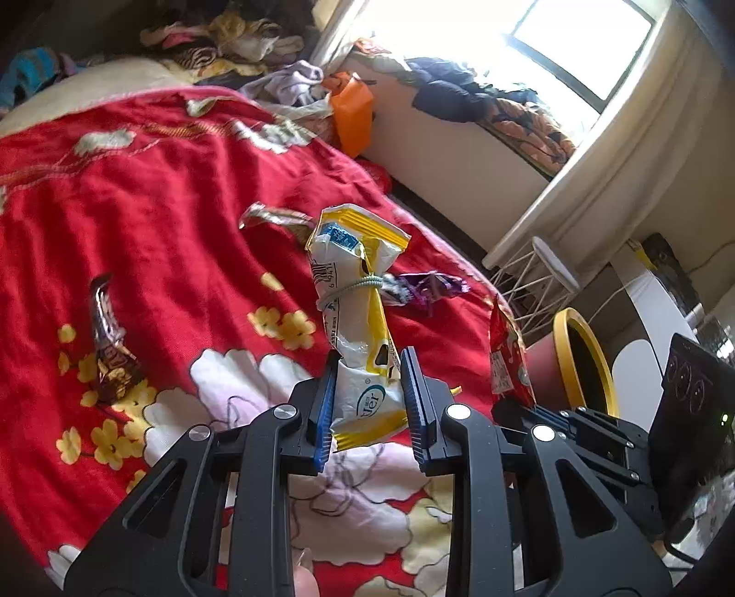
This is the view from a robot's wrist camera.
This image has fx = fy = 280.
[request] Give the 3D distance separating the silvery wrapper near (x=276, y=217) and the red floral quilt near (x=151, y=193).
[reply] That's roughly 13.2cm.
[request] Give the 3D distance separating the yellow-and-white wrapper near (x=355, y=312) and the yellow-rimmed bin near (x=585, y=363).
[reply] That's roughly 55.9cm.
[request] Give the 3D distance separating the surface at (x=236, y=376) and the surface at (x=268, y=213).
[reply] That's roughly 14.1cm.
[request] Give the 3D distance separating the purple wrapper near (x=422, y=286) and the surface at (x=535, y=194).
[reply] That's roughly 133.1cm.
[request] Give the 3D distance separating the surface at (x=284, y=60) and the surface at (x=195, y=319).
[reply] That's roughly 171.5cm.
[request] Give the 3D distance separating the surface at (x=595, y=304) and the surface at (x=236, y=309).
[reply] That's roughly 164.8cm.
